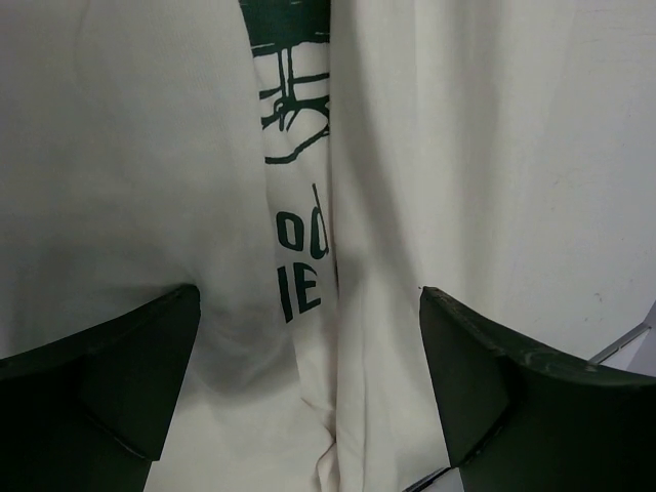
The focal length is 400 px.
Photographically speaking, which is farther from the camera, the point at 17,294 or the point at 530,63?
the point at 530,63

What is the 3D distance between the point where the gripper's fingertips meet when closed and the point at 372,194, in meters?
0.048

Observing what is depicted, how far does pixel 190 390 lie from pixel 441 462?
0.311 meters

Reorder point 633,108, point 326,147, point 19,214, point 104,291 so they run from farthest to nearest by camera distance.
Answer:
point 633,108 > point 326,147 > point 104,291 > point 19,214

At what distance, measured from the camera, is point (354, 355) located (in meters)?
0.204

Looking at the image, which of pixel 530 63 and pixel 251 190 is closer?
pixel 251 190

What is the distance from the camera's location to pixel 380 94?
139 mm

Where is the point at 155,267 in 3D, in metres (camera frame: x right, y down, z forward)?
(-0.056, 0.006, 0.135)

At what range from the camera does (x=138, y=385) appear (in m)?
0.104

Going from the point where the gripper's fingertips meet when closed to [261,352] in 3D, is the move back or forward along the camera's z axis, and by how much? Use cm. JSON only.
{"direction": "forward", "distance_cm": 2.7}

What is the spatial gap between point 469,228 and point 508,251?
0.166ft

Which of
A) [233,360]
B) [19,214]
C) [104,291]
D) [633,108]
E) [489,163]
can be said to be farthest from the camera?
[633,108]

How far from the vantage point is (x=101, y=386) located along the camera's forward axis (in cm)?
8.7

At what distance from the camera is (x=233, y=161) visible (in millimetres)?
130

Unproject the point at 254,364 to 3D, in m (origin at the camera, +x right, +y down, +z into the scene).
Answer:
(-0.029, 0.051, 0.178)

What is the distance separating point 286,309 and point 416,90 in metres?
0.104

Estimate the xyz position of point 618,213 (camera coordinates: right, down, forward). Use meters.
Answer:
(0.254, -0.031, 0.339)

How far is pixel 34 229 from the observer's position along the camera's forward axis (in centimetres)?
11.2

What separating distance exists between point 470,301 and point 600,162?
5.44 inches

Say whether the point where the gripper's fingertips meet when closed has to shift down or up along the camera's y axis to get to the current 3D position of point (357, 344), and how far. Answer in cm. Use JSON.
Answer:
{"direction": "down", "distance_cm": 3.1}

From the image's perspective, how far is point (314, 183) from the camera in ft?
0.507

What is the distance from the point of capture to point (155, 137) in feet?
0.386

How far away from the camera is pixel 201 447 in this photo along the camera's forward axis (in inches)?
7.68

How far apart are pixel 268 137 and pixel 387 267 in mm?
83

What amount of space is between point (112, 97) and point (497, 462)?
0.421 feet

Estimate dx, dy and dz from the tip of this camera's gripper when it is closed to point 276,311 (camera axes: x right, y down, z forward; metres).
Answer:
(-0.013, 0.009, 0.020)
